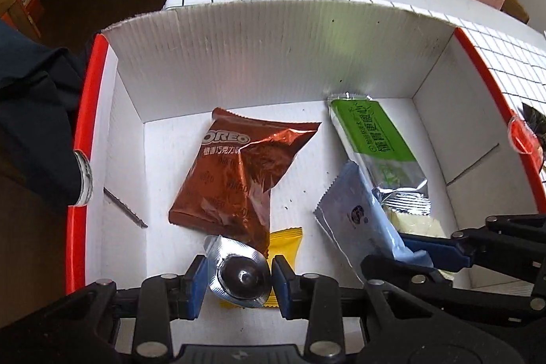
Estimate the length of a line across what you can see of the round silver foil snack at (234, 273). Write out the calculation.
Physical span ~ 3.3 cm
Opposite edges: (226, 300), (244, 244)
Span in pixels = sqrt((244 - 226)**2 + (300 - 244)**2) = 59 px
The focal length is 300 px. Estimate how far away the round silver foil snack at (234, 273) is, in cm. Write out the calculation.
Depth = focal length * physical span / span in pixels = 300 * 3.3 / 59 = 16.8 cm
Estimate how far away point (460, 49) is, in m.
0.168
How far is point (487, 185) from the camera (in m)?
0.171
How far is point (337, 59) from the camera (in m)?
0.210
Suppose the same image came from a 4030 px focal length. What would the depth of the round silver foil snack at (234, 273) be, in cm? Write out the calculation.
Depth = focal length * physical span / span in pixels = 4030 * 3.3 / 59 = 225.4 cm
